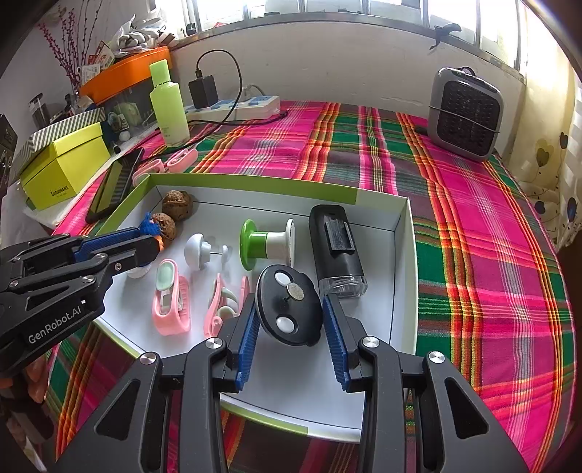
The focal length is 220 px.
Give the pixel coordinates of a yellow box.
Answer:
(66, 167)

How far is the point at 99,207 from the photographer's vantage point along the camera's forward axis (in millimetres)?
221

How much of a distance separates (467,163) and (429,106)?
0.10m

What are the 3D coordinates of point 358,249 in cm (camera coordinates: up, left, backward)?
(-0.4, -5.0, -15.7)

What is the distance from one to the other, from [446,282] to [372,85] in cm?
47.5

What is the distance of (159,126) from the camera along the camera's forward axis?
0.940 feet

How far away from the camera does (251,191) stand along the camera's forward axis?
0.577ft

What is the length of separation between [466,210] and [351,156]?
0.14 m

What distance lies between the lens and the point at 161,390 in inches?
2.18

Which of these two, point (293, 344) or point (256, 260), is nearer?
point (293, 344)

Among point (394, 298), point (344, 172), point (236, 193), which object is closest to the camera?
point (394, 298)

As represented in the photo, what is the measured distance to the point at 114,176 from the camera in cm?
26.3

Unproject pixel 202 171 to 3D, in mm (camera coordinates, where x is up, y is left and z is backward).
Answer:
(87, 103, -245)

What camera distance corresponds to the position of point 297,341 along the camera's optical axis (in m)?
0.10

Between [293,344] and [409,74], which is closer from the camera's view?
[293,344]

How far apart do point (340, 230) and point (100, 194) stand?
33.8 cm

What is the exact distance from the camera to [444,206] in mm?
181

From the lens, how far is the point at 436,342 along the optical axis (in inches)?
4.29
